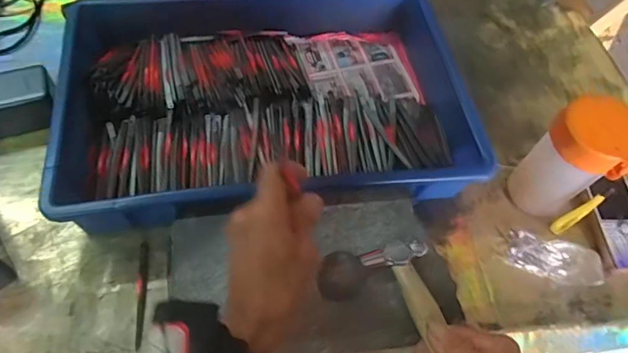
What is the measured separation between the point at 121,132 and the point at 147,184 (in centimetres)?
6.7

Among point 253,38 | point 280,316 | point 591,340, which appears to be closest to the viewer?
point 280,316

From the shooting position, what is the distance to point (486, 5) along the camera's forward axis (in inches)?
26.92

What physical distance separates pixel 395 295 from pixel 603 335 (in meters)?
0.224

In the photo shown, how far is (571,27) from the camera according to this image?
2.164ft

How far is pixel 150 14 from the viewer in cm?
53.3

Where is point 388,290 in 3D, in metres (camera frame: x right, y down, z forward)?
(0.063, 0.098, 0.391)

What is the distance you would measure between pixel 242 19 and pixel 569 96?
0.430 m

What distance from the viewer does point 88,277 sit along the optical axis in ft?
1.395

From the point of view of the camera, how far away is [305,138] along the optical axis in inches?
19.09

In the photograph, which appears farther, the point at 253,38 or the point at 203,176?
the point at 253,38

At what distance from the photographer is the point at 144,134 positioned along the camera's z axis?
0.474m

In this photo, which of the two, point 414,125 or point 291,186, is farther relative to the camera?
point 414,125

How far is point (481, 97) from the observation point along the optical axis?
1.976ft

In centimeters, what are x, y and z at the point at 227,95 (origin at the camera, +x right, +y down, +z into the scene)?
(-9.9, -9.2, 50.7)

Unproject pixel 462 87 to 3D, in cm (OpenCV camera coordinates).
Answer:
(15.7, -9.5, 49.5)

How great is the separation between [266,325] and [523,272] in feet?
1.064

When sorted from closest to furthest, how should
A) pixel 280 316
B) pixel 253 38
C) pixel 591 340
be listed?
1. pixel 280 316
2. pixel 591 340
3. pixel 253 38

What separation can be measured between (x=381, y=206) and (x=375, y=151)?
78 mm

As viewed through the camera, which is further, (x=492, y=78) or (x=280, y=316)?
(x=492, y=78)

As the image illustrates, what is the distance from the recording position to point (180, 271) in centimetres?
38.1

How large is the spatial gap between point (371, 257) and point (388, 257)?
1.4 centimetres

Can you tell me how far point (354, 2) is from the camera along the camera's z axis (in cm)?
58.9
